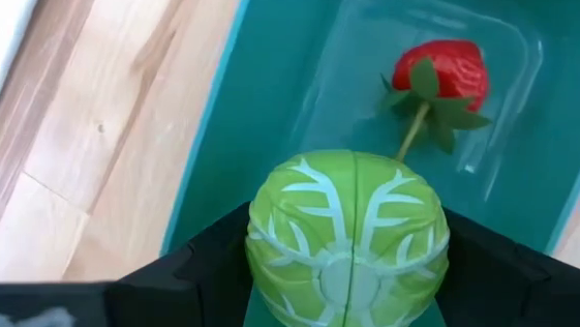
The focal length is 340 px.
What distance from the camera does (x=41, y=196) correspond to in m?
0.19

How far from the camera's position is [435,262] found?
3.03 inches

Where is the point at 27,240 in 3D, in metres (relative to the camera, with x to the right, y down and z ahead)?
(-0.145, 0.043, 0.191)

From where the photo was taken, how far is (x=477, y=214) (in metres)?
0.14

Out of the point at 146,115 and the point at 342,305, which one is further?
the point at 146,115

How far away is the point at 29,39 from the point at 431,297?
0.23 meters

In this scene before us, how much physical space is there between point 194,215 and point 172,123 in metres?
0.07

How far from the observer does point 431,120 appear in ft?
0.41

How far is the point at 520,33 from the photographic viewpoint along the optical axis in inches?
5.08

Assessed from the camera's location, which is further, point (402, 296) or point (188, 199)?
point (188, 199)

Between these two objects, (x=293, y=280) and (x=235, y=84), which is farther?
(x=235, y=84)

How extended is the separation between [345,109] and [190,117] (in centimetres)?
7.6

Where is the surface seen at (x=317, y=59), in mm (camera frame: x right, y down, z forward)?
(13, -46, 149)

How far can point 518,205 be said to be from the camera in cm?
12.5

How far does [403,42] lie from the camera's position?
14.0 centimetres

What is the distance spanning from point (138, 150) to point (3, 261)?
10.5 cm

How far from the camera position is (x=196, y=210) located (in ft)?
0.38

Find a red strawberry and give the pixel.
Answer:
(439,76)
